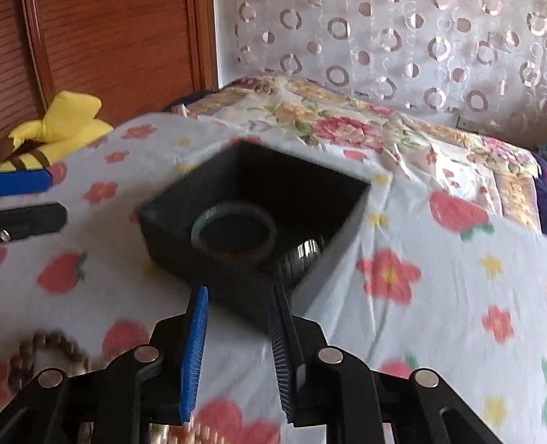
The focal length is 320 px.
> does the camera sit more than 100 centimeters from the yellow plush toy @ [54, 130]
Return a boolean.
false
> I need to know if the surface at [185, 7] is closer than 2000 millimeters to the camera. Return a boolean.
true
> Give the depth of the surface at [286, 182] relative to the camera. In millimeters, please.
274 millimeters
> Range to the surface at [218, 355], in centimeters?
18.9 centimeters
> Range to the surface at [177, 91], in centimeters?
119.1 centimeters
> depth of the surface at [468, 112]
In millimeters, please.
1644 millimeters
